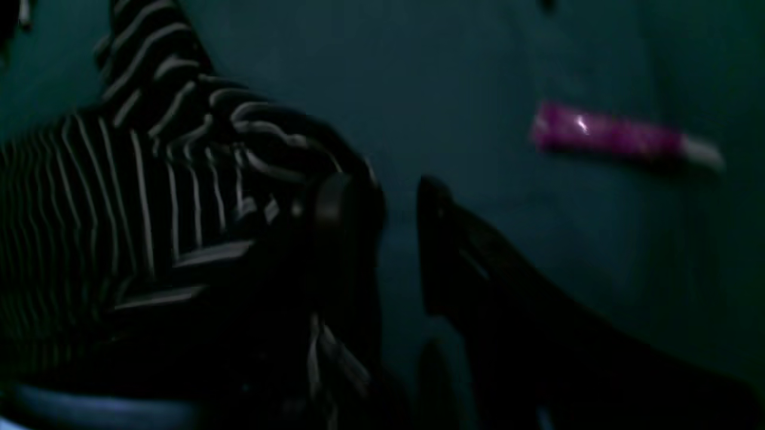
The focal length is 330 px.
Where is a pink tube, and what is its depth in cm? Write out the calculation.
Pixel: (621, 138)
Opposite edges: (626, 158), (631, 121)
Size in the image = sqrt((631 - 626)^2 + (158 - 121)^2) = 37 px
Real size ≈ 2.1 cm
Depth = focal length * real size / size in the image = 330 * 2.1 / 37 = 18.7 cm
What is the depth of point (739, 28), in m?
0.168
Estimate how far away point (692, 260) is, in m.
0.170
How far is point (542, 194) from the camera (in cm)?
19.4
